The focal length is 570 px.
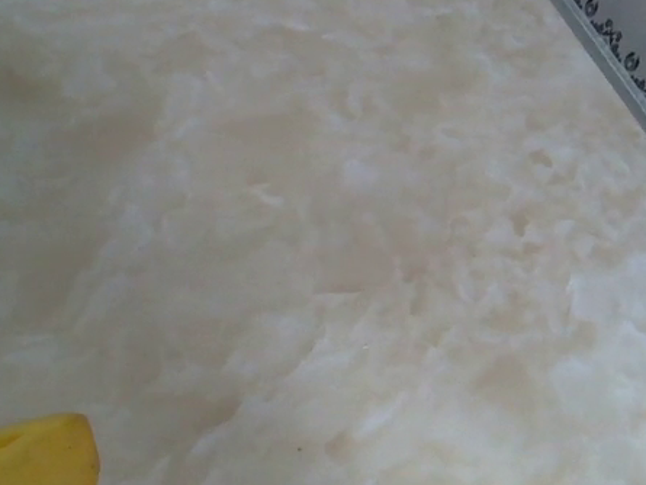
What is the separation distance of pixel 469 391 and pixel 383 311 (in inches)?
2.12

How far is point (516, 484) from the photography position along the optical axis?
0.243 metres

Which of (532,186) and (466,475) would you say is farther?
(532,186)

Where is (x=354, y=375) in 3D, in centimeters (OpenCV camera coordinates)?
(1.5, 6.0, 25.8)

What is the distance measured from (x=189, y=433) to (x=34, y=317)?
0.085 meters

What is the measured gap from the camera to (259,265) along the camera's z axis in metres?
0.277

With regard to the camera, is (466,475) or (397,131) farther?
(397,131)

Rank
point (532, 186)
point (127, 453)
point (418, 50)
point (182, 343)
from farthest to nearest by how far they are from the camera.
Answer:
point (418, 50), point (532, 186), point (182, 343), point (127, 453)

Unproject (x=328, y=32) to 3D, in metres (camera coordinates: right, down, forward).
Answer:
(0.004, -0.128, 0.347)

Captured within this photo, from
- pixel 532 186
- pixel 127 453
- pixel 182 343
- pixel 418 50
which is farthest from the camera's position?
pixel 418 50

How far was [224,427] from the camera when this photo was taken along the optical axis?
0.244 m

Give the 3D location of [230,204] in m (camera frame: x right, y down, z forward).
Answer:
(-0.046, -0.019, 0.290)

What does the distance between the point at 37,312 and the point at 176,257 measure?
6.2 centimetres

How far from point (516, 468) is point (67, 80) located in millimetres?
295

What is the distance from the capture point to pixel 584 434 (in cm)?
25.5

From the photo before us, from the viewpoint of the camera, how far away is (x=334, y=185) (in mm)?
301

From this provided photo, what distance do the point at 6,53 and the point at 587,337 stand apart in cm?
33.8

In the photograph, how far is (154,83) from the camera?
1.042 feet

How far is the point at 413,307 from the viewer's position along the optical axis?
0.275m

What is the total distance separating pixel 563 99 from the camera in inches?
13.56

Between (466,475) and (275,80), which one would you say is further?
(275,80)

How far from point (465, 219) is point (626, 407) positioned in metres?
0.120

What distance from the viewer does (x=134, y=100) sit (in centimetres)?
31.1
